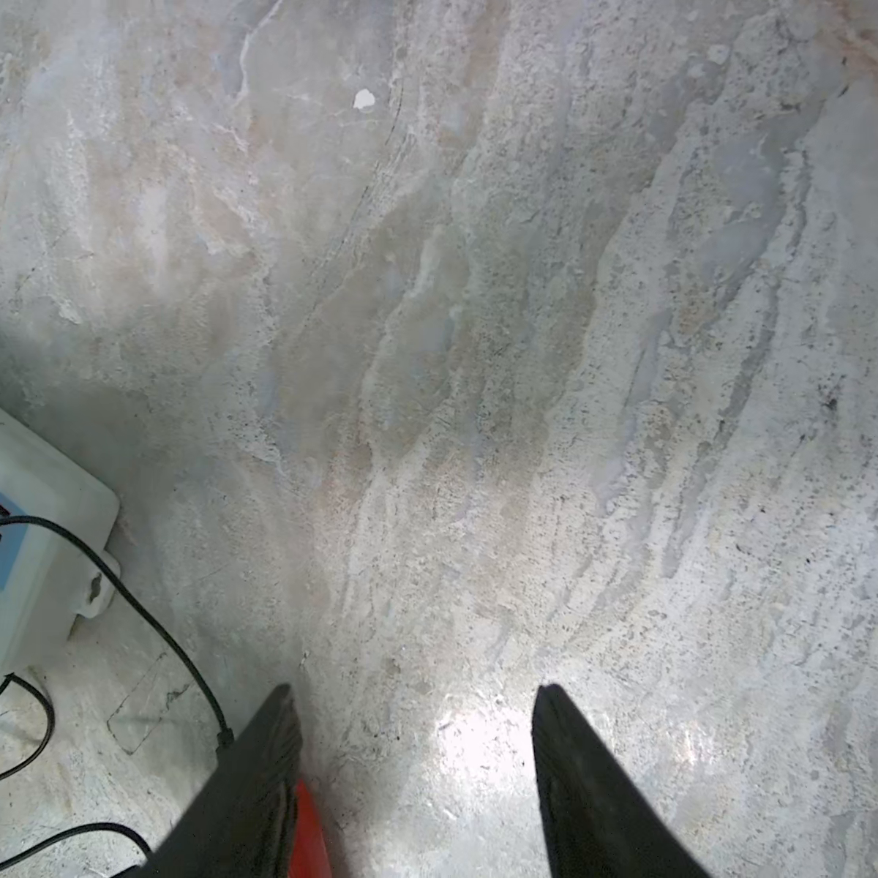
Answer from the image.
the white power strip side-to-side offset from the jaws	16.8 centimetres to the left.
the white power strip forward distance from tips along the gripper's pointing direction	9.0 centimetres.
